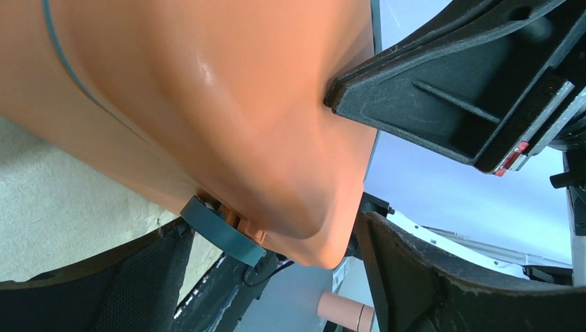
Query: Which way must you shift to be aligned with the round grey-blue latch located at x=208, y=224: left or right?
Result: left
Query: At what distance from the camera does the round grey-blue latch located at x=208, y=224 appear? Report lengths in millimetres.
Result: 122
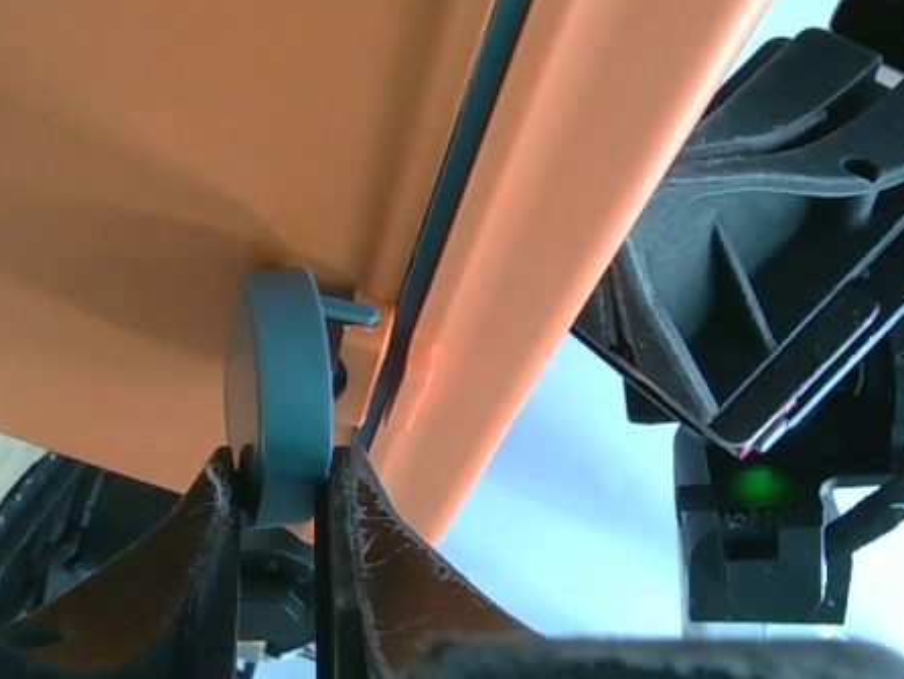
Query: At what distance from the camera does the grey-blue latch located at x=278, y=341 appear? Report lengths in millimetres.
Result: 123
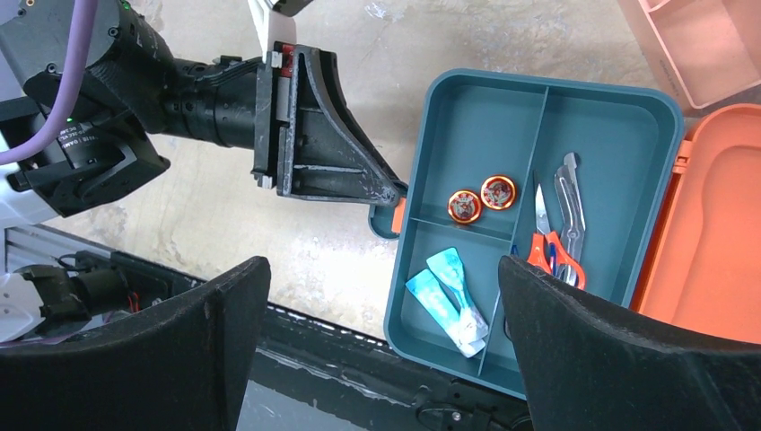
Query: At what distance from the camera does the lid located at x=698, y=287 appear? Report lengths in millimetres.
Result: 264
